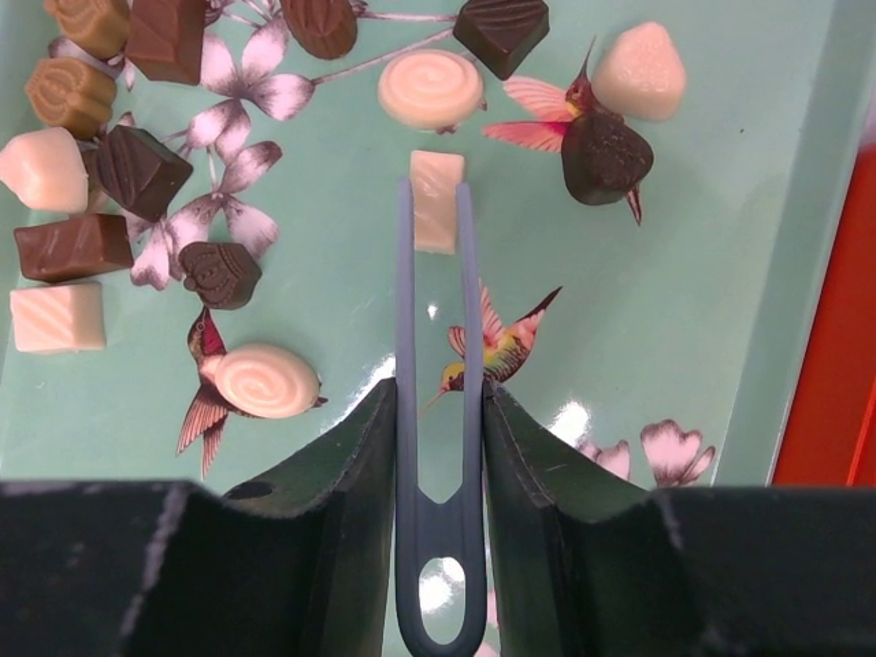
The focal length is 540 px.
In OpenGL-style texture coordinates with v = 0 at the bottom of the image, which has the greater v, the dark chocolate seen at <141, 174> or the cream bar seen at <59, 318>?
The dark chocolate.
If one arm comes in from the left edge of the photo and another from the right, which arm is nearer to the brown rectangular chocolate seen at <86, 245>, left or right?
Left.
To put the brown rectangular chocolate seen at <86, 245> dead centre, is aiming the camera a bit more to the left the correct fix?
Yes.
